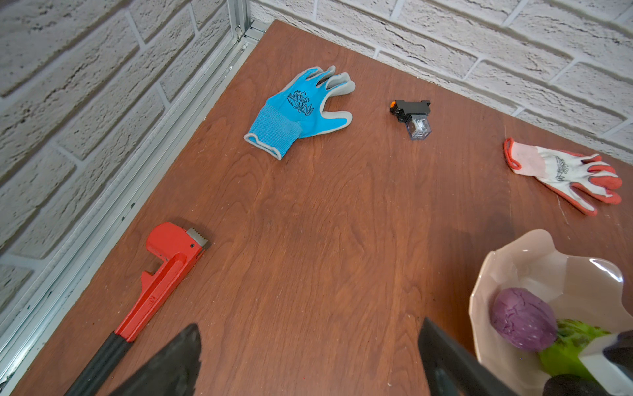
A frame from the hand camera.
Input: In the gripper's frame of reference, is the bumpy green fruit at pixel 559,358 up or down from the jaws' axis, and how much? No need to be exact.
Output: The TCP, moving up or down in the gripper frame to center on the bumpy green fruit at pixel 559,358, needs to go 17 cm down.
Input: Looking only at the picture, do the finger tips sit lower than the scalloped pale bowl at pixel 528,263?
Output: Yes.
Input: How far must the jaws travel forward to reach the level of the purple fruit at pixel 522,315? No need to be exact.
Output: Roughly 11 cm ahead of the tips.
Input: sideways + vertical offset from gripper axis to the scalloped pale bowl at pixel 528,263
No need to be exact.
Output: Move the gripper 29 cm to the right and 12 cm down.
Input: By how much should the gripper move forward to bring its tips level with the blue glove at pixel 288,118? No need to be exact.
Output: About 31 cm along the axis.
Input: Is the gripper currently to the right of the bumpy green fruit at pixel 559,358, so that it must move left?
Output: no
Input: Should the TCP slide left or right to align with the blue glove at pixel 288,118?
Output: Hmm, left.
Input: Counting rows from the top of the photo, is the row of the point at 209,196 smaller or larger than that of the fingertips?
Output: The row number is smaller for the point at 209,196.
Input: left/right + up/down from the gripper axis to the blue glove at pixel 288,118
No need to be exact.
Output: To center the blue glove at pixel 288,118 on the tool axis, the gripper moves 4 cm to the left and 4 cm up.
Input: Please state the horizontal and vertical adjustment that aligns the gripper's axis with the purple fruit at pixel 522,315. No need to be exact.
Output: The sideways and vertical offset from the gripper's axis to the purple fruit at pixel 522,315 is 24 cm to the right and 13 cm down.
